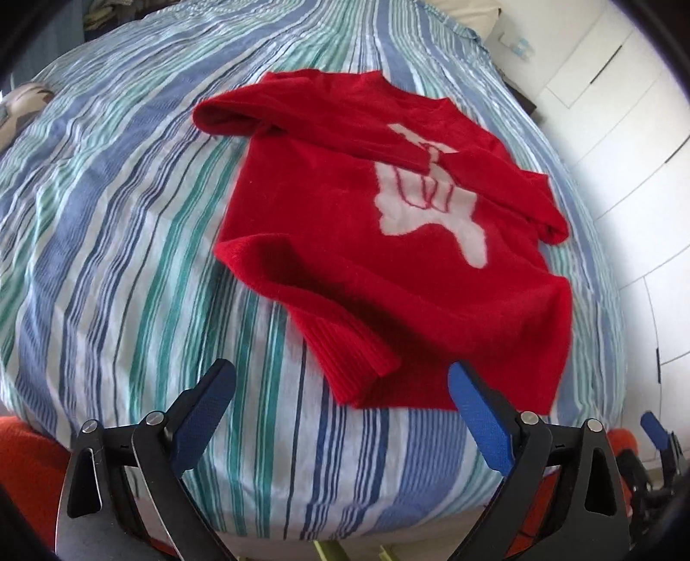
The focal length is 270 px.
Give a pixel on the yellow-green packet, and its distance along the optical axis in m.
I can't spot any yellow-green packet.
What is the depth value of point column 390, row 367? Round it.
about 0.15 m
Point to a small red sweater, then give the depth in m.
column 345, row 224, 0.19 m
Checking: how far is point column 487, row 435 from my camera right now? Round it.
about 0.07 m
